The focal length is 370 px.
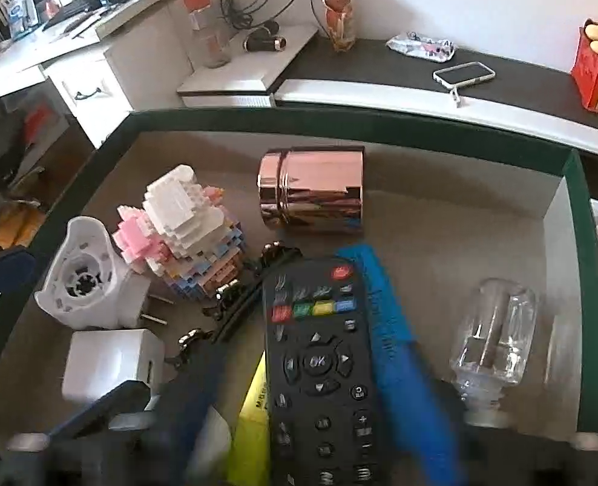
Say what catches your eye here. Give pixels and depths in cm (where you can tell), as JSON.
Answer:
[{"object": "tray", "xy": [591, 265], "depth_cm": 11.3}, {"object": "black remote", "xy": [324, 420]}, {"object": "yellow box", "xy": [251, 441], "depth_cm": 12.9}, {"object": "clear bottle", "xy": [497, 330]}, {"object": "rose-gold tin", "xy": [315, 195], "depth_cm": 17.4}, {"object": "blue comb", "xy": [383, 312]}]

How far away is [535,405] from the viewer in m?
0.127

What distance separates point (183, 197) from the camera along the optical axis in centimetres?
16.7

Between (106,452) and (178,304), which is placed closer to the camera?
(106,452)

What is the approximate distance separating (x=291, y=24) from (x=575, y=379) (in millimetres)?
1192

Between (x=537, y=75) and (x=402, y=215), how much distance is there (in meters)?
0.939

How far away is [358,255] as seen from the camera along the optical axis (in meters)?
0.176

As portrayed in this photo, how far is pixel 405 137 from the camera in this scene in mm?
179

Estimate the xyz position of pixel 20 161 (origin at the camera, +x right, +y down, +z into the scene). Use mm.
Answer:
(-1267, -380, 1327)

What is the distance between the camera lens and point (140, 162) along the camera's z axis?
0.242m

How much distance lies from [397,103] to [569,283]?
2.384 ft

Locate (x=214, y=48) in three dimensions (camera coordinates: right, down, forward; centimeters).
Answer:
(-23.5, -54.1, 91.7)

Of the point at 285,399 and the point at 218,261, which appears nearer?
the point at 285,399

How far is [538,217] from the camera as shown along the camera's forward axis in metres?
0.180

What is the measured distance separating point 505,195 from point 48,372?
0.913 feet

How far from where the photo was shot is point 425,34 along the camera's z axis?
36.13 inches

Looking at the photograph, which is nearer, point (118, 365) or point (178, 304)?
point (118, 365)

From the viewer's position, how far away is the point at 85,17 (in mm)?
784
